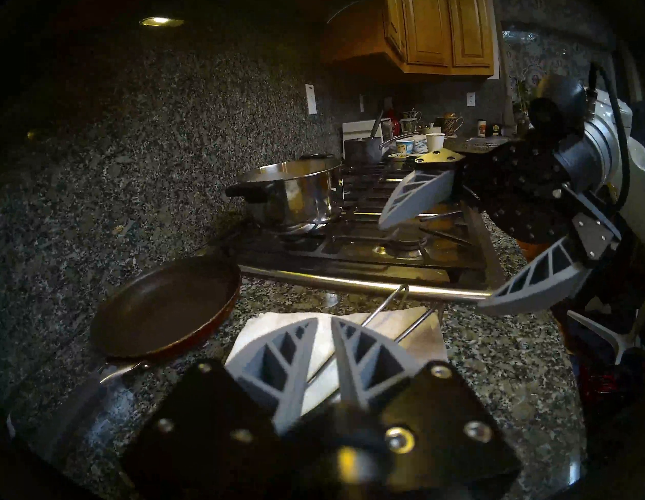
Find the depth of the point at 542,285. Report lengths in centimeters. 10.3 cm, roughly.
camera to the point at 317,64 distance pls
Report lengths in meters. Roughly 0.978 m from the viewpoint.
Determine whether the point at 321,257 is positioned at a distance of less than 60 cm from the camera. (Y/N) Y
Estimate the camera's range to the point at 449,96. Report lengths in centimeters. 187.4 cm from the camera.
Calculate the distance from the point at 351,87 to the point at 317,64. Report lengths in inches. Around 19.4 in, point to point.
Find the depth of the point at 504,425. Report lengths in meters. Close to 0.162 m.
